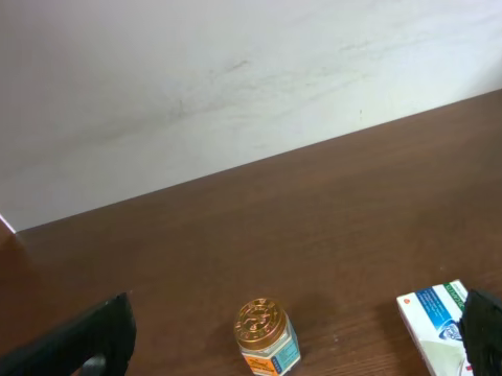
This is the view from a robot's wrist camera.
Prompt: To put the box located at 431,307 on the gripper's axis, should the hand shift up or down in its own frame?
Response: down

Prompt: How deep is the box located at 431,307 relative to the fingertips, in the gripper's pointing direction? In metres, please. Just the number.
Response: 0.112

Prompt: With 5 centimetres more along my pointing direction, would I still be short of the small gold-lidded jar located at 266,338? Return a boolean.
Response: True

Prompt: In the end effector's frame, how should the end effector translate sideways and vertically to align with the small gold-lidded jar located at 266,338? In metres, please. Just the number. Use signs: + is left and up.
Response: 0.024, -0.125

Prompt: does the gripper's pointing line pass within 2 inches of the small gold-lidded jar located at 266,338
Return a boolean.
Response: False

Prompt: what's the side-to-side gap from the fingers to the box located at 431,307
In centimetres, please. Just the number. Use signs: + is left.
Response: -9.5

